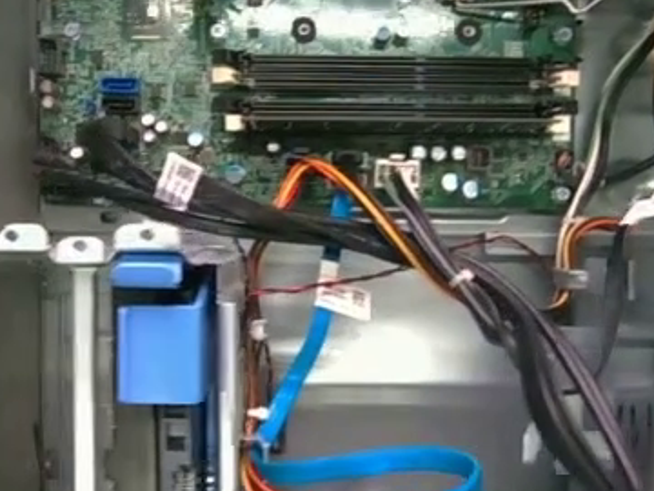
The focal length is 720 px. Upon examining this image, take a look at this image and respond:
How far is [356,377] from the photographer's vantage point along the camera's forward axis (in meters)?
0.35

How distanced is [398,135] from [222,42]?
0.297 feet

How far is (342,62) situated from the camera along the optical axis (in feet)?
1.07

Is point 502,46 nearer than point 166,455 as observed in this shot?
No

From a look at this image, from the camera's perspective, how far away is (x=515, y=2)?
0.33 m

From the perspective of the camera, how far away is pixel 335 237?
0.28 metres

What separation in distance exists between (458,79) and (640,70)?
3.50 inches

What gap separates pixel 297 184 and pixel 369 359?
103mm

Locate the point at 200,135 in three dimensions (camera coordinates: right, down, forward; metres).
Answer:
(-0.056, -0.049, 0.320)

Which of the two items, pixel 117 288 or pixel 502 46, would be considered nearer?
pixel 117 288

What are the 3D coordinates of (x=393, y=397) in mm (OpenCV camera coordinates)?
(32, 74, 353)

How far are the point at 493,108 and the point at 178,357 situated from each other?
0.653ft

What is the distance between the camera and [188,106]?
1.074 feet

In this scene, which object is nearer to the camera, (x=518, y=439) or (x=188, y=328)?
(x=188, y=328)

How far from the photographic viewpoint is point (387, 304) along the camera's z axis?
352mm

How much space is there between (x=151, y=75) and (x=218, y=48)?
0.03 metres

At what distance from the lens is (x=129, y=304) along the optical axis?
0.19 m

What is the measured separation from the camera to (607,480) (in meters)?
0.23

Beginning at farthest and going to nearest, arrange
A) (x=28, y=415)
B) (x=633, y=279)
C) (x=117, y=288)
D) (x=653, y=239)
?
(x=28, y=415)
(x=633, y=279)
(x=653, y=239)
(x=117, y=288)

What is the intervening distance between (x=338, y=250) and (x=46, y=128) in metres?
0.15

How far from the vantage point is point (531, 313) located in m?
0.27

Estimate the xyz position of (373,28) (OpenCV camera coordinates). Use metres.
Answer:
(0.021, -0.099, 0.333)

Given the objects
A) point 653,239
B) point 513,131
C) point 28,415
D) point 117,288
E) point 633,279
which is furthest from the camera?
point 513,131
